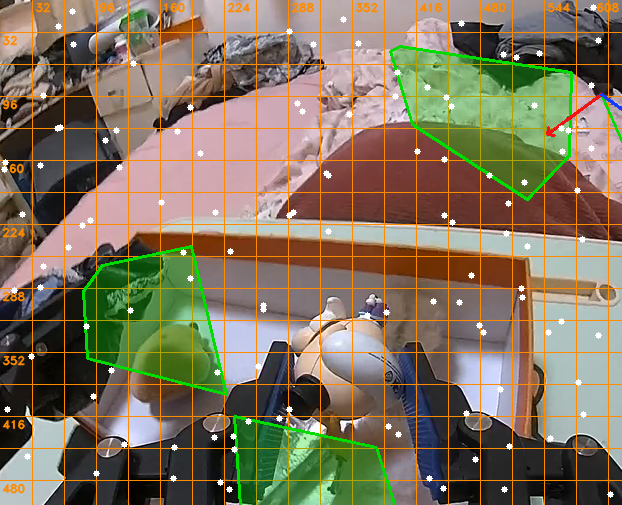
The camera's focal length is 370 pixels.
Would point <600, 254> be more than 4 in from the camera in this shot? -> yes
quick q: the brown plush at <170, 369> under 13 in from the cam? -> yes
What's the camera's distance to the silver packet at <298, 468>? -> 5.9 in
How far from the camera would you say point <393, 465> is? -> 5.8 in
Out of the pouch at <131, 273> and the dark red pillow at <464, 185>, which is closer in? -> the pouch
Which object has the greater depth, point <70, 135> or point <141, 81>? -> point <70, 135>
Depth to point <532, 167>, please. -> 9.7 in
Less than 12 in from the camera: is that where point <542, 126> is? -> no
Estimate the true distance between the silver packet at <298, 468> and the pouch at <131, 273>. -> 4.5 in
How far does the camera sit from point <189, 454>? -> 2.6 in
